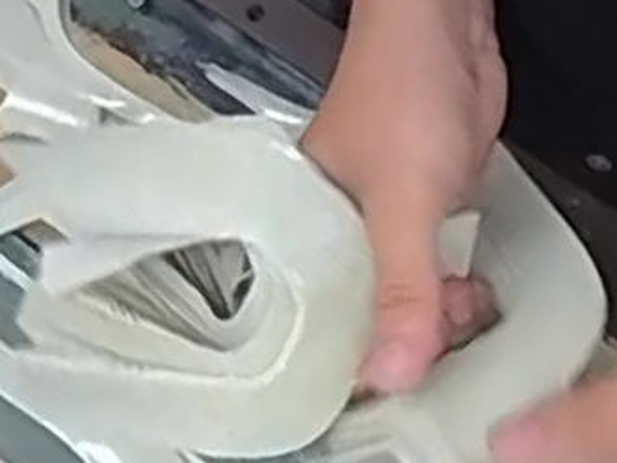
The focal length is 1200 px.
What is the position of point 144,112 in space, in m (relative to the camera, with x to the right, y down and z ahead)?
(-0.081, -0.059, 0.594)

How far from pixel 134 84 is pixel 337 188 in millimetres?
268

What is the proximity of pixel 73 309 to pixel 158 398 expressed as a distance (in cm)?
4.7

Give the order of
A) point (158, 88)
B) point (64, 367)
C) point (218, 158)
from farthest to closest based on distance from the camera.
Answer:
1. point (158, 88)
2. point (64, 367)
3. point (218, 158)

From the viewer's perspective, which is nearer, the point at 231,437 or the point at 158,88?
the point at 231,437

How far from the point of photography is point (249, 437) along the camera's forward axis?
386 millimetres

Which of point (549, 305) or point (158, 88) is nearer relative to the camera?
point (549, 305)

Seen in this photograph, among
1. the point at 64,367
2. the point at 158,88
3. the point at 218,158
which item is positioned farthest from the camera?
the point at 158,88

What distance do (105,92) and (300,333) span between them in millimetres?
270

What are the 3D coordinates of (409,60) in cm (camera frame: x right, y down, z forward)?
(3.2, -5.3, 37.2)

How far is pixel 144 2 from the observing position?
2.037 ft

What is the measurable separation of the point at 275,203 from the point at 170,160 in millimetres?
35

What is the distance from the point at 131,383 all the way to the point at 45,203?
227mm

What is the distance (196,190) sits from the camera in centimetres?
35.9

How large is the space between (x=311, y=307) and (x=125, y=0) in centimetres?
30.6

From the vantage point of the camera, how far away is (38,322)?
421 millimetres

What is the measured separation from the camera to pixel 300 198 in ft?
1.17

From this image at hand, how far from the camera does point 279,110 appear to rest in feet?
1.94

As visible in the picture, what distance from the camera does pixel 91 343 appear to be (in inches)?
15.81

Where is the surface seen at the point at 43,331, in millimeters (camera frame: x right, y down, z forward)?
(-91, 34, 416)

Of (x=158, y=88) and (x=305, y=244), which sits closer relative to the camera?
(x=305, y=244)

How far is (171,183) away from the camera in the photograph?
361 millimetres

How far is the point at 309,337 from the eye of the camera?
37.1 centimetres
